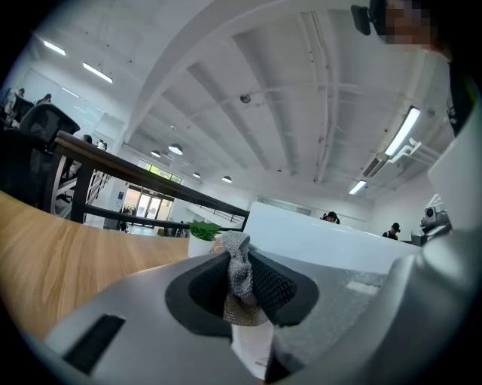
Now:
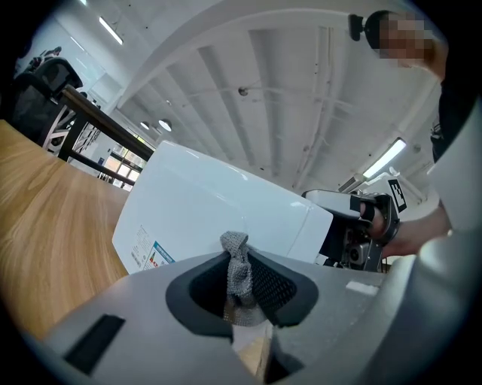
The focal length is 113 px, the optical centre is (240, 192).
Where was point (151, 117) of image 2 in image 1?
[160, 145]
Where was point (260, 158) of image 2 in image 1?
[275, 160]
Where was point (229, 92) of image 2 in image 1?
[229, 103]
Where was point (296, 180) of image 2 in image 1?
[317, 174]
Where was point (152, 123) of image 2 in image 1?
[162, 150]
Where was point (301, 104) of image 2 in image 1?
[305, 96]
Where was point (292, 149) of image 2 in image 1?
[306, 143]
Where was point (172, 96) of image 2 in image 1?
[175, 121]
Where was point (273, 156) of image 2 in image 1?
[287, 155]
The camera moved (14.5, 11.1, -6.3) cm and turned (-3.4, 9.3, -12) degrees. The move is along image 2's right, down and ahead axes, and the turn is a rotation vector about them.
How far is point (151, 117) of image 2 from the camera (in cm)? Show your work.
Match in image 1: (160, 145)
Lens distortion: too large to triangulate
Depth ≈ 498.3 cm
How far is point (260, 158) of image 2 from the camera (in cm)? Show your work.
Match in image 1: (275, 160)
Lens distortion: small
Without the rotation = (275, 160) rotated by (3.4, -9.3, 12) degrees = (263, 160)
Parallax in x = 263 - 260 = 3 px, too small to triangulate
Depth ≈ 534.0 cm
